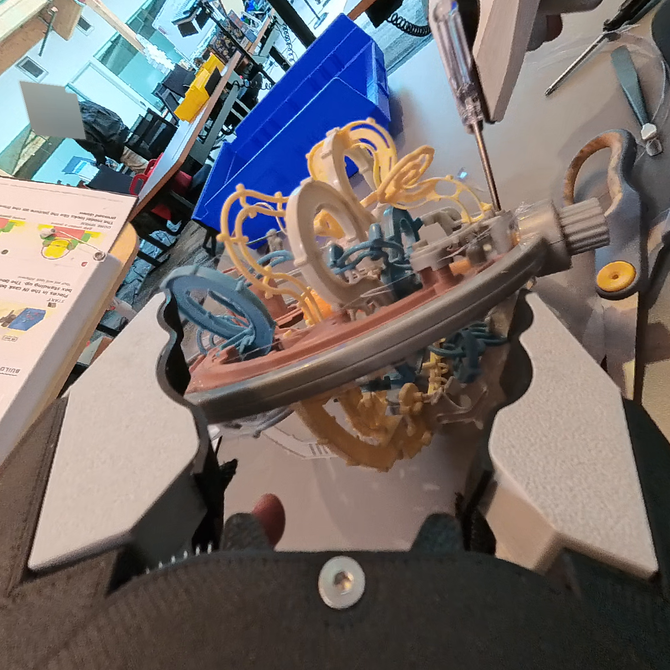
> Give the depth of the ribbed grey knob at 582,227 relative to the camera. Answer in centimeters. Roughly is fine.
13 cm, roughly.
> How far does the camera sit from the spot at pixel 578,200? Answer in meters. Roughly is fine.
About 0.24 m from the camera.
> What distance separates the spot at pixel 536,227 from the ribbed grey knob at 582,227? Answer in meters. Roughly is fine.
0.02 m or so.
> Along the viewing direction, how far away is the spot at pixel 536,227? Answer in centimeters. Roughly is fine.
Somewhere near 13 cm.
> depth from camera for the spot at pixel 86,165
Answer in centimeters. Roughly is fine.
Somewhere near 409 cm.
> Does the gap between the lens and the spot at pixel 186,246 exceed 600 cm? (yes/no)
No.
